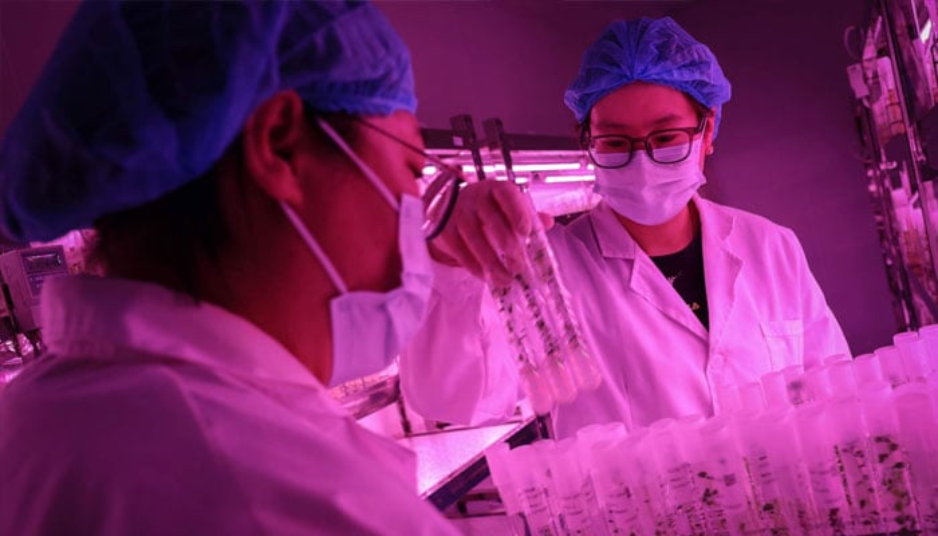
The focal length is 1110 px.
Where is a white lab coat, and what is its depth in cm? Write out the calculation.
Pixel: (634, 326)
Edge pixels: (401, 366), (819, 294)
Span in pixels = sqrt((819 - 401)^2 + (366 - 294)^2) = 424 px
Real span ≈ 52.1 cm
Depth = focal length * real span / span in pixels = 1110 * 52.1 / 424 = 136.4 cm
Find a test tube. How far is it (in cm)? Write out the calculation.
Pixel: (562, 308)
Edge pixels: (527, 196), (590, 389)
Span in pixels = sqrt((590 - 527)^2 + (389 - 196)^2) = 203 px
Real span ≈ 19.0 cm
Depth = focal length * real span / span in pixels = 1110 * 19.0 / 203 = 103.9 cm
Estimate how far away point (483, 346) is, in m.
1.231
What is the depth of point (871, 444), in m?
0.934
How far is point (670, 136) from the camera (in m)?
1.344
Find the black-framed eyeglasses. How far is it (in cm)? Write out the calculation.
Pixel: (430, 185)
Edge pixels: (354, 115), (449, 216)
Span in pixels = sqrt((449 - 354)^2 + (216 - 115)^2) = 139 px
Real span ≈ 11.6 cm
Depth = focal length * real span / span in pixels = 1110 * 11.6 / 139 = 92.6 cm
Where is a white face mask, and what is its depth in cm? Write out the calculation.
Pixel: (374, 310)
Edge pixels: (371, 371), (377, 176)
Span in pixels = sqrt((377 - 371)^2 + (371 - 176)^2) = 195 px
Real span ≈ 14.8 cm
Depth = focal length * real span / span in pixels = 1110 * 14.8 / 195 = 84.2 cm
